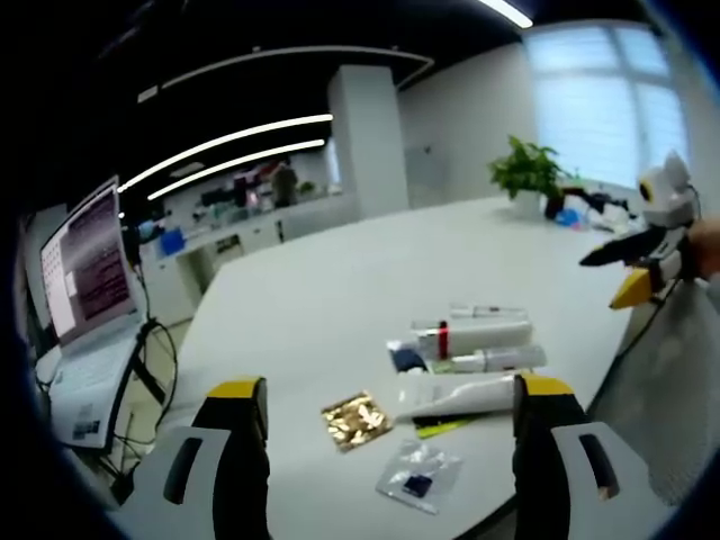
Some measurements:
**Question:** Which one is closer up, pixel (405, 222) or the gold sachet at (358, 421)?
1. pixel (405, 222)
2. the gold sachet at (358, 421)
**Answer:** 2

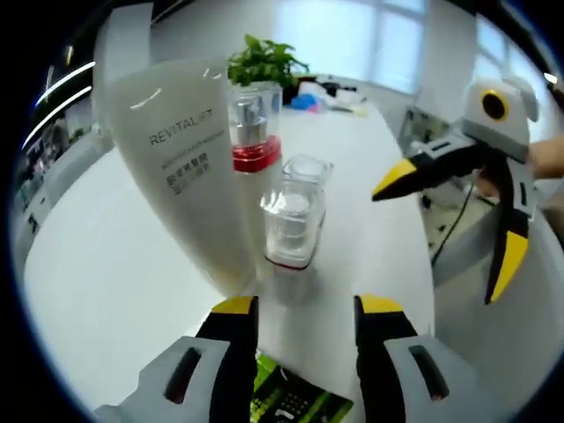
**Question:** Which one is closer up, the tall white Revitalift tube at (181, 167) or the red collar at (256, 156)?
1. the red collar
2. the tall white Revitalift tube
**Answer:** 2

